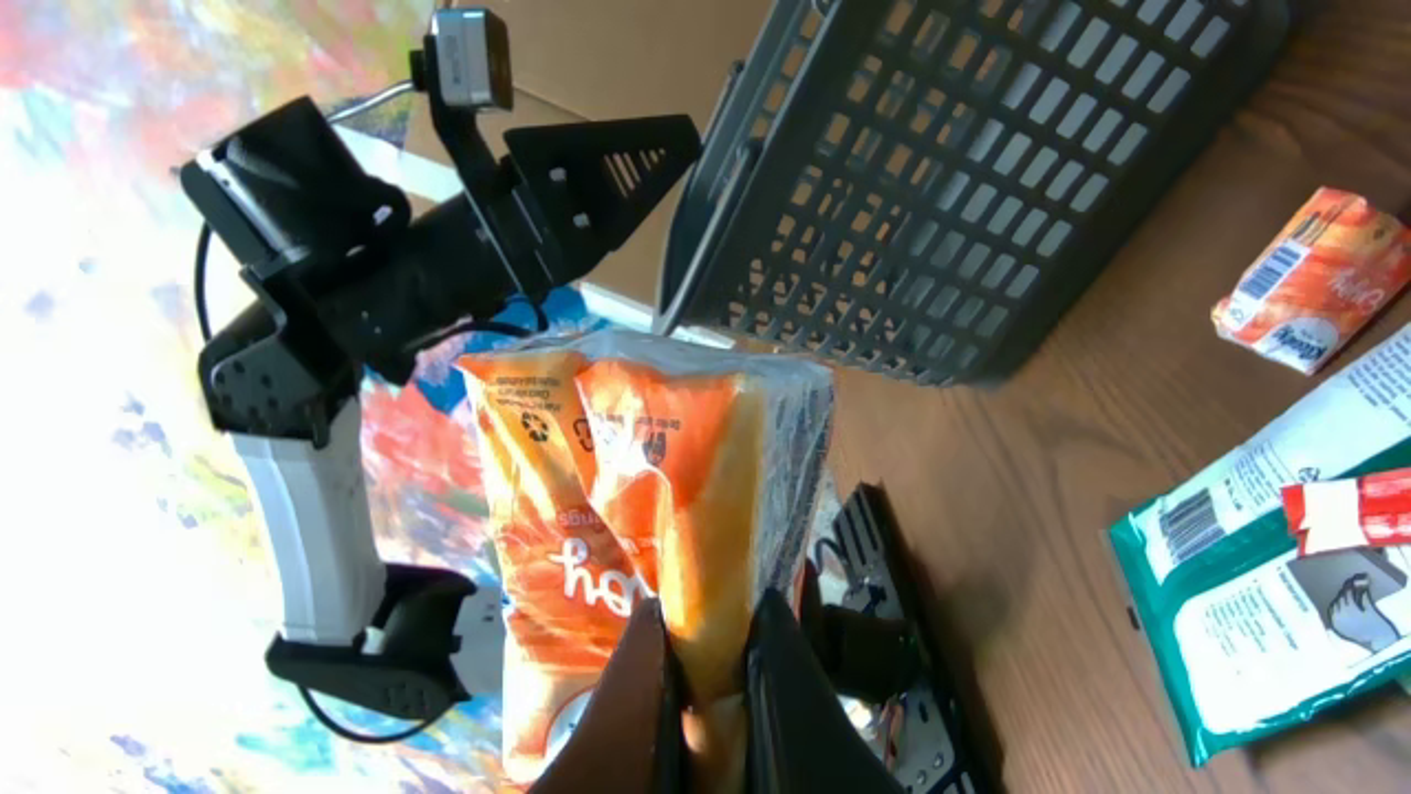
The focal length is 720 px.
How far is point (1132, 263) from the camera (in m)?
0.49
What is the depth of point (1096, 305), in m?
0.51
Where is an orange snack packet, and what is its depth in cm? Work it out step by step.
Position in the image: (1330, 272)
Endpoints: (1271, 245), (1362, 325)
Size in pixels = sqrt((1362 - 1271)^2 + (325 - 245)^2) = 121 px
Real size ≈ 5.4 cm
Distance from the camera = focal length * real size / size in pixels = 720 * 5.4 / 121 = 32.1 cm
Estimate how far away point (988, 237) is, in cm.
49.2
